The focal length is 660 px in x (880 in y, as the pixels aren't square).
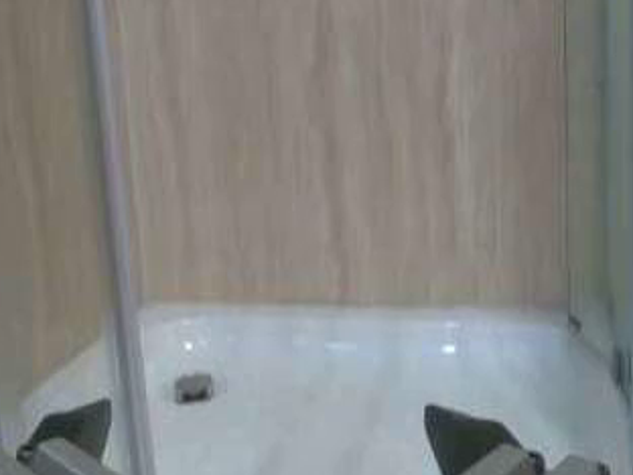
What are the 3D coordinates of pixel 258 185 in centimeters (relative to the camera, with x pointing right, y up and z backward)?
(-10.7, 7.1, -119.7)

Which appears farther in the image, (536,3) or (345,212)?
(345,212)

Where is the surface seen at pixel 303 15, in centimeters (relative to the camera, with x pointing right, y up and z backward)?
(-2.5, 28.6, -113.4)

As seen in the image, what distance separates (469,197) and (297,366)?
13.79 inches

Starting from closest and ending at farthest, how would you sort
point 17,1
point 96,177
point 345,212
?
point 96,177, point 17,1, point 345,212

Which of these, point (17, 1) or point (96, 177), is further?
point (17, 1)

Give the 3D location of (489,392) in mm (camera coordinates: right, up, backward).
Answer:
(242, -165, -983)

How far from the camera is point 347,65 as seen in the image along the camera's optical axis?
3.706ft

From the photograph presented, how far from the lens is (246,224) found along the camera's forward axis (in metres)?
1.213

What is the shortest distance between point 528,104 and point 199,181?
0.572 meters

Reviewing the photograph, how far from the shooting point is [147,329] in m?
1.188

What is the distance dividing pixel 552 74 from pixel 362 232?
13.91 inches

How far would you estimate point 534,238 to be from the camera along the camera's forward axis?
3.615ft

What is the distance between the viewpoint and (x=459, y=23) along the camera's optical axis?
108.0 cm

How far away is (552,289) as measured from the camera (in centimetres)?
110.4

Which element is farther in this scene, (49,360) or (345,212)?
(345,212)

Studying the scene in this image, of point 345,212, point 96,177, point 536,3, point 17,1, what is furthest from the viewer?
point 345,212

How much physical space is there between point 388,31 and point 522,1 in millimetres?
205

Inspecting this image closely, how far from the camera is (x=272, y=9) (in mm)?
1143

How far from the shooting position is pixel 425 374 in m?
1.051

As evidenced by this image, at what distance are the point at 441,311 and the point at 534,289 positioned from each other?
0.148 metres

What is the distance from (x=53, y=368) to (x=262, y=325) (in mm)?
368

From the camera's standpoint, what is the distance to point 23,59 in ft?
3.064
